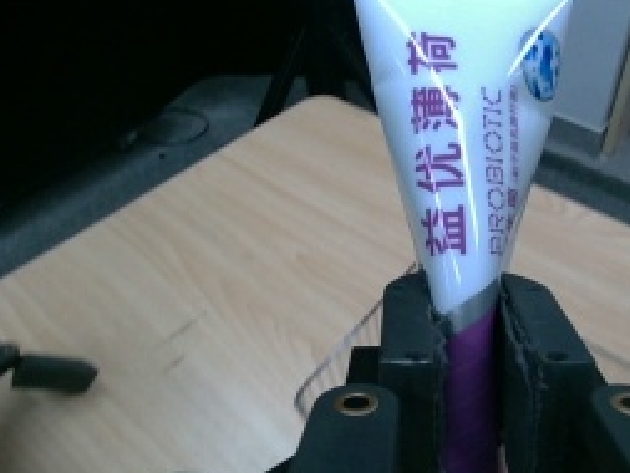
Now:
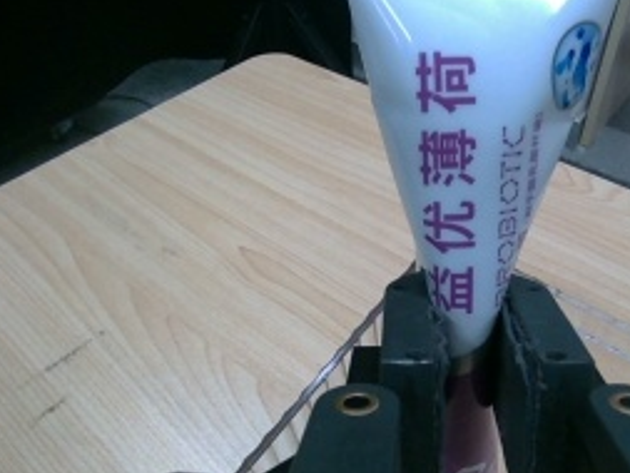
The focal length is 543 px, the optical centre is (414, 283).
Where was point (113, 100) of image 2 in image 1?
[173, 113]
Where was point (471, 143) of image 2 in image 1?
moved
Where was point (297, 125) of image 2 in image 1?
[340, 159]
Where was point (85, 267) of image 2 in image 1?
[190, 267]
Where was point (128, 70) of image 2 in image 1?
[186, 86]
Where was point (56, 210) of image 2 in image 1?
[165, 225]
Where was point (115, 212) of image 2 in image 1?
[208, 227]
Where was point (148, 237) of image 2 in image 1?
[232, 246]
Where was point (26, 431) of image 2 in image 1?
[161, 376]
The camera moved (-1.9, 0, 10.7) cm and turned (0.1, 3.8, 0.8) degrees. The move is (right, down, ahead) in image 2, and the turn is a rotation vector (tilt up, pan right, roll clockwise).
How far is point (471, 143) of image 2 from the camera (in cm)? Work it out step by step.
Match in image 1: it moved, so can't triangulate
Depth ≈ 7.4 cm
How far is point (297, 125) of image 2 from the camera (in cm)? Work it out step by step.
Match in image 1: (340, 159)
Lens distortion: small
Corrected for the turn = (340, 159) rotated by (-0.1, -3.8, -0.8) degrees = (301, 160)
Disparity in y = 160 - 125 = 35 px
Pixels from centre = 160 - 283 = -123 px
Depth = (focal length × move down - pixels from centre × move ahead) / disparity = (543 × 0 - (-123) × 10.7) / 35 = (0 - (-1316.1)) / 35 = 1316.1 / 35 = 37.6 cm
